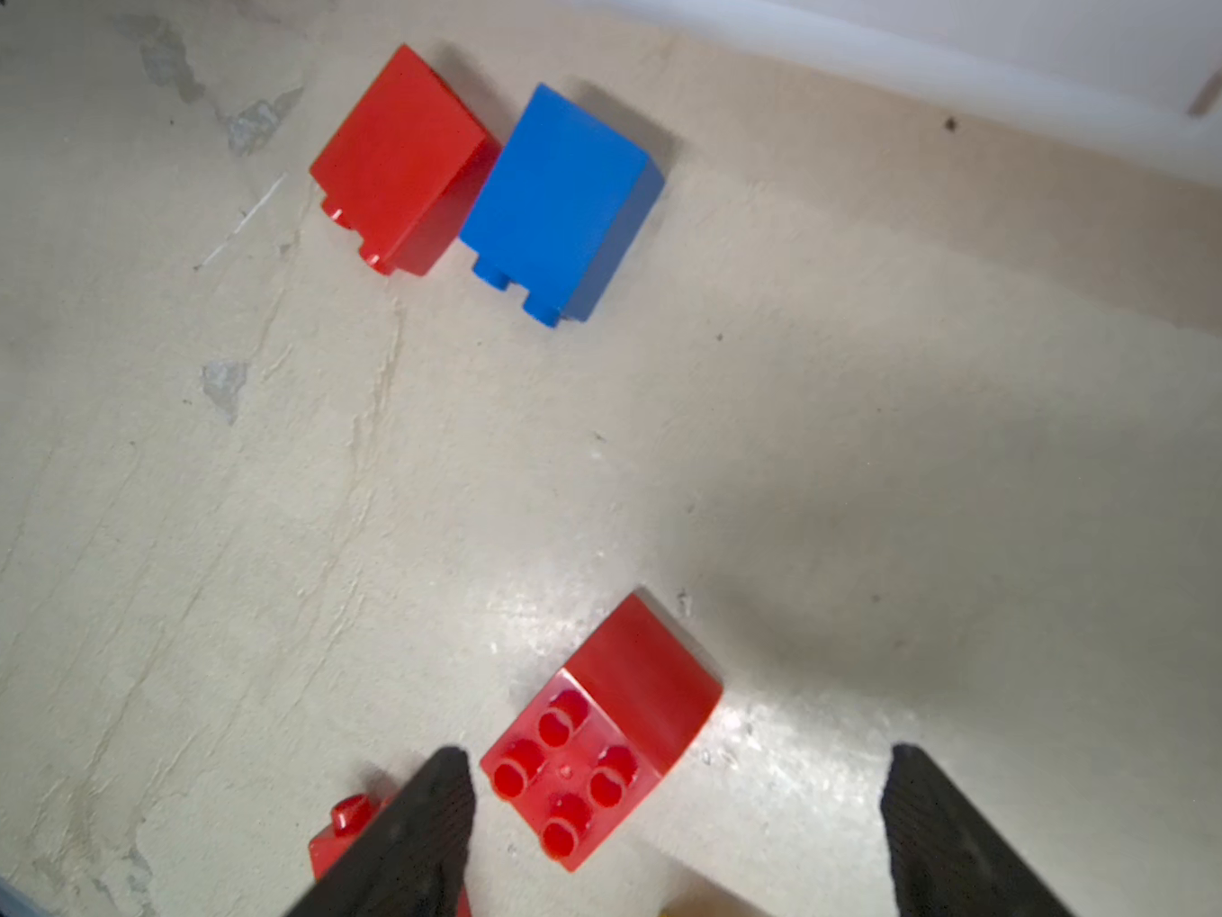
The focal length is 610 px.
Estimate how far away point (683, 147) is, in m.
0.149
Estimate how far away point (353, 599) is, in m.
0.172
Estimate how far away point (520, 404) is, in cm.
16.0
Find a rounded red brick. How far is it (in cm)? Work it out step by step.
Location: (601, 734)
Endpoints: (549, 680), (661, 781)
Size in the image = sqrt((661 - 549)**2 + (781 - 680)**2) = 151 px
True size ~ 3.3 cm
Distance from the camera = focal length * true size / size in the image = 610 * 3.3 / 151 = 13.3 cm
